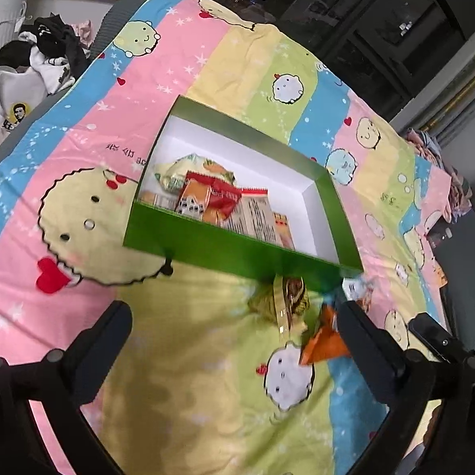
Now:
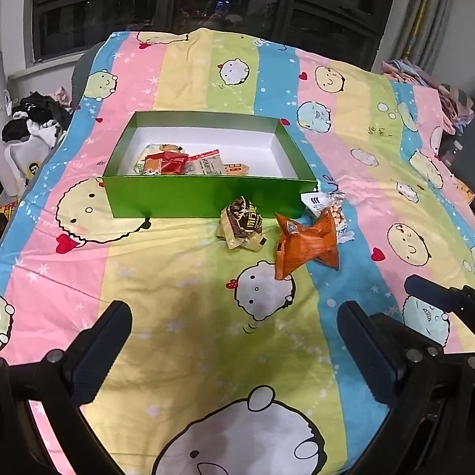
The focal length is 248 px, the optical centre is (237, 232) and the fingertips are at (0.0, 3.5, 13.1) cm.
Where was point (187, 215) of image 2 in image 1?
[218, 269]
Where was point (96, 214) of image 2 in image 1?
[100, 235]
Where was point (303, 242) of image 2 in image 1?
[342, 341]
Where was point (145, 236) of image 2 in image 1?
[165, 288]
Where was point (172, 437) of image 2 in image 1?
out of view
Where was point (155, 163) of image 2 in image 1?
[201, 191]
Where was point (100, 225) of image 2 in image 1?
[104, 254]
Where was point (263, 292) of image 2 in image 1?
[288, 378]
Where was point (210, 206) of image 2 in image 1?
[249, 266]
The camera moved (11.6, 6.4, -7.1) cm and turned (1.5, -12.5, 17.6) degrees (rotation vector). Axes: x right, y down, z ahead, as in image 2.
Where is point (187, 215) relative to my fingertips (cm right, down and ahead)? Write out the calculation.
In image 1: (218, 269)
Lens distortion: small
Without the rotation = (218, 269) rotated by (-1.5, 12.5, -17.6) degrees = (285, 272)
Disparity in x = 285 − 187 = 98 px
Pixels from centre = 285 − 237 = 48 px
Depth = (focal length × move right − pixels from centre × move ahead) ÷ disparity = (248 × 11.6 − 48 × (-7.1)) ÷ 98 = (2876.8 − (-340.8)) ÷ 98 = 3217.6 ÷ 98 = 32.8 cm
Right of the camera = (x − centre x) × depth ÷ focal length = (187 − 237) × 32.8 ÷ 248 = -6.6 cm
Down from the camera = (y − centre y) × depth ÷ focal length = (215 − 232) × 32.8 ÷ 248 = -2.2 cm
From the fingertips = (right, down, depth) − fingertips = (-6.6, -2.2, 32.8) − (0.0, 3.5, 13.1) = (-6.6, -5.7, 19.7) cm
Would closing now pinch that exact spot? no
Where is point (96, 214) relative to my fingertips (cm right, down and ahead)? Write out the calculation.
In image 1: (100, 235)
Lens distortion: too large to triangulate
Depth ≈ 29.4 cm
Right of the camera ≈ -19.0 cm
Down from the camera ≈ -2.5 cm
From the fingertips = (right, down, depth) − fingertips = (-19.0, -2.5, 29.4) − (0.0, 3.5, 13.1) = (-19.0, -6.0, 16.3) cm
Would closing now pinch that exact spot? no
